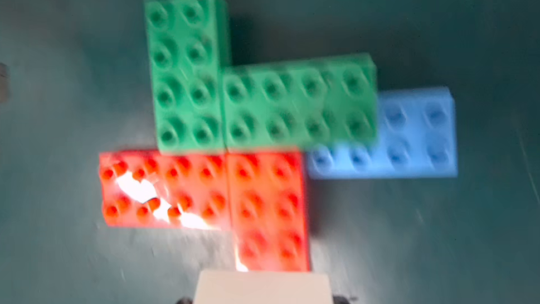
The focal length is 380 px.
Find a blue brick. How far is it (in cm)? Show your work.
Location: (416, 150)
Opposite edges: (380, 92), (382, 177)
Span in the image = √((382 - 380)² + (177 - 92)²) = 85 px
Actual span ≈ 3.5 cm
Depth = focal length · actual span / span in the image = 380 · 3.5 / 85 = 15.6 cm
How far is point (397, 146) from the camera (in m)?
0.160
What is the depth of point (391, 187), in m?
0.188
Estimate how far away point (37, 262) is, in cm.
24.2
